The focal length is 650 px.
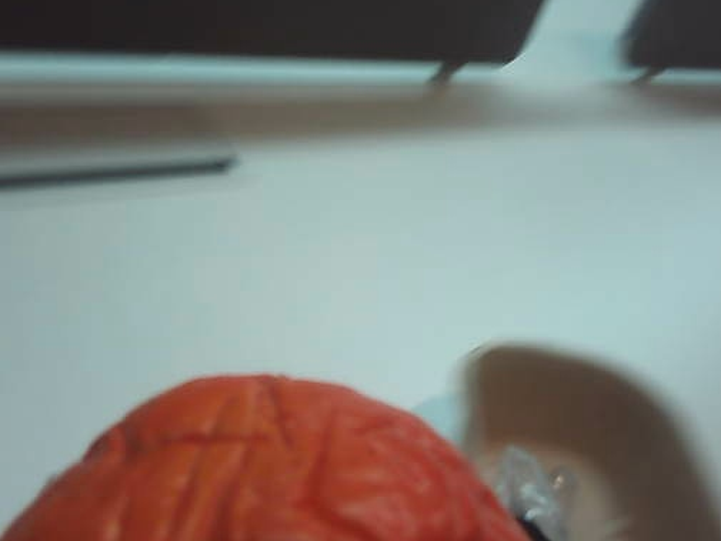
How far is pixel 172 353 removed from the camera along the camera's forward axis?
307 millimetres

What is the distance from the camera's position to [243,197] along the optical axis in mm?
431

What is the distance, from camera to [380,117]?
60.5cm

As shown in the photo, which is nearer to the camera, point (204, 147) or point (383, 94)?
point (204, 147)

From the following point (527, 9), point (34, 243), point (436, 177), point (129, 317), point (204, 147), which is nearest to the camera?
point (129, 317)

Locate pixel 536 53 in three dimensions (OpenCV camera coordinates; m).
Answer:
(0.256, -0.317, 0.957)

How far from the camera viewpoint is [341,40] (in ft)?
1.963

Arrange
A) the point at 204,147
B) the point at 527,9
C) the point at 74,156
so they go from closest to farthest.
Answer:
the point at 74,156, the point at 204,147, the point at 527,9

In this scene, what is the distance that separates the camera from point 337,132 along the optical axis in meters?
0.555

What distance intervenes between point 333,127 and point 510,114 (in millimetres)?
248

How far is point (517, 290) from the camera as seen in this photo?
0.435 metres

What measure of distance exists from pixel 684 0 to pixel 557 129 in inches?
13.10

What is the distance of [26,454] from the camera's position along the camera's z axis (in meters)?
0.247

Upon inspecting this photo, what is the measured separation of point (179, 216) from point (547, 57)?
28.63 inches

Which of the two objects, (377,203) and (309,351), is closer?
(309,351)

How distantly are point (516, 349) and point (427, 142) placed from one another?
32.1 centimetres

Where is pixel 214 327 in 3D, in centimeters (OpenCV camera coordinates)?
(-7.4, 2.9, 32.8)

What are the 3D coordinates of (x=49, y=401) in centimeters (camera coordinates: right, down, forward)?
(-12.9, 5.5, 26.8)

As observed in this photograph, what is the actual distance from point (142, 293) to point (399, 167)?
26.4cm

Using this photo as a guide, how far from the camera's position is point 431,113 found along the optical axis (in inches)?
25.71

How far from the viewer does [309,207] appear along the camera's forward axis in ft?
1.457

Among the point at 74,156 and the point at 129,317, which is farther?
the point at 74,156

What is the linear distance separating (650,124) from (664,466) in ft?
2.114
